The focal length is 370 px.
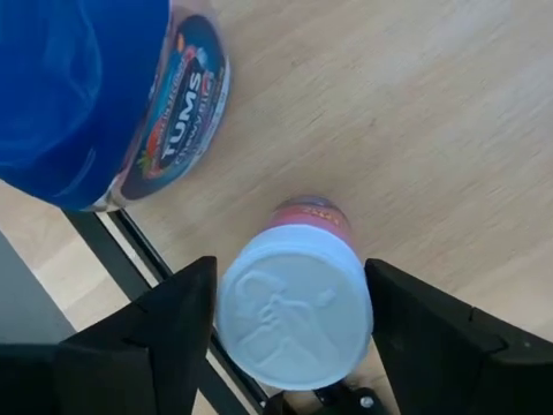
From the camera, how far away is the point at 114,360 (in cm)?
4.3

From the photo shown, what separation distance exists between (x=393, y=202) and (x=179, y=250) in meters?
0.097

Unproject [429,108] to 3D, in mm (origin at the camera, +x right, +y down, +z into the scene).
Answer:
(58, -38, 146)

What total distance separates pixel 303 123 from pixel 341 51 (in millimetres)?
31

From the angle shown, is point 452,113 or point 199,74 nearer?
point 199,74

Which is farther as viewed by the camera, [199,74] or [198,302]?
[199,74]

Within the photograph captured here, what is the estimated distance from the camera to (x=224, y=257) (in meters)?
0.169

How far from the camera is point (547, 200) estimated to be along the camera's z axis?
0.476 feet

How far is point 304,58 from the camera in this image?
0.488 ft

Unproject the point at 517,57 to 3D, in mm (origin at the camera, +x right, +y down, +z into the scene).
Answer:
(87, -54, 139)

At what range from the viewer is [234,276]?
0.086 m

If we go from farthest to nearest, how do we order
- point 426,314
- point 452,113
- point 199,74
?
point 452,113
point 199,74
point 426,314

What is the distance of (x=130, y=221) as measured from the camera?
171 mm

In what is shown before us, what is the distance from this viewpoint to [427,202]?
0.498ft

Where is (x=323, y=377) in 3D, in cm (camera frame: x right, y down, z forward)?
(1.1, 4.0, 8.7)

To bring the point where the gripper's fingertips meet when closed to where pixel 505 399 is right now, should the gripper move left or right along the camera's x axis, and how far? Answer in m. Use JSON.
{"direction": "right", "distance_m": 0.029}

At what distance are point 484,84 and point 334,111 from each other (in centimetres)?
5.5

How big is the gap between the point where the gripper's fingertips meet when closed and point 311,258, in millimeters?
27

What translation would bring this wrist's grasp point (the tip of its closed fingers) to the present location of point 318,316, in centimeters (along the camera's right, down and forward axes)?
(0.5, 0.5, -2.4)

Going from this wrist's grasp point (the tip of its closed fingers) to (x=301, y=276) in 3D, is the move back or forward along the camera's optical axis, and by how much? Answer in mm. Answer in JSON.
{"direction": "back", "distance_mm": 25}

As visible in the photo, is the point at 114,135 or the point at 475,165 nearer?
the point at 114,135

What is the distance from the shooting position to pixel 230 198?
16.4 centimetres

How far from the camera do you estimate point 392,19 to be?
0.466ft

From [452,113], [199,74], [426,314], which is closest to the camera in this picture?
[426,314]

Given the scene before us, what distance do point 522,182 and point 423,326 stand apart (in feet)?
0.331

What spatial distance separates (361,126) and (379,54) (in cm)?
2.7

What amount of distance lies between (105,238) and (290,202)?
0.075m
